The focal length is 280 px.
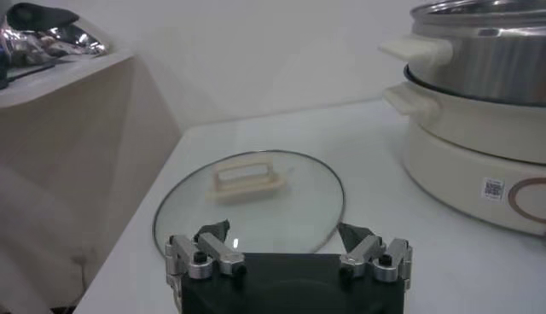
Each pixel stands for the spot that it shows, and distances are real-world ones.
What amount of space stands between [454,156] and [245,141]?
0.39 metres

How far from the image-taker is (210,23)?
1.985 feet

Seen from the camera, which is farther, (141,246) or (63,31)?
(63,31)

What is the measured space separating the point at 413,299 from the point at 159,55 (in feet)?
2.15

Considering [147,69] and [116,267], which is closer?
[116,267]

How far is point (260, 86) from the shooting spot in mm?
673

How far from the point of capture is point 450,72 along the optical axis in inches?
10.95

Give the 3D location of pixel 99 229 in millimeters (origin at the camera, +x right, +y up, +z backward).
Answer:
(-561, -227, -892)

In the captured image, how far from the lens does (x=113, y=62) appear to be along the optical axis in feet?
1.81

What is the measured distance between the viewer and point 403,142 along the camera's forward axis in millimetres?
498

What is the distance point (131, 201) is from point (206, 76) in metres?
0.46

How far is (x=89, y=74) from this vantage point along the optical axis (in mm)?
478

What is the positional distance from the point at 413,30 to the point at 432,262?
260 mm

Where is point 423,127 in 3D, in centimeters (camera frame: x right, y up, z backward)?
(18.3, 3.7, -34.2)

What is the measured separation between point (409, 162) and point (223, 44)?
461 mm

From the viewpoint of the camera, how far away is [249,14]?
1.956 feet

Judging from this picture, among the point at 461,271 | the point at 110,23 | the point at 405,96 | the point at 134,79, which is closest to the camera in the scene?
the point at 461,271

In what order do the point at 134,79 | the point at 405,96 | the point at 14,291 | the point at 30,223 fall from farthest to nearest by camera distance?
the point at 14,291, the point at 30,223, the point at 134,79, the point at 405,96

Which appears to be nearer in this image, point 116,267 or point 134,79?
point 116,267

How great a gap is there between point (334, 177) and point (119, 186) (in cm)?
66.1

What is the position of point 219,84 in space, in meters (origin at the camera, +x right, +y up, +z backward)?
(-0.130, 0.175, -0.670)

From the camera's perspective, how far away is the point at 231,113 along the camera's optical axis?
705 mm

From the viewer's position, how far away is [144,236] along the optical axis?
392mm
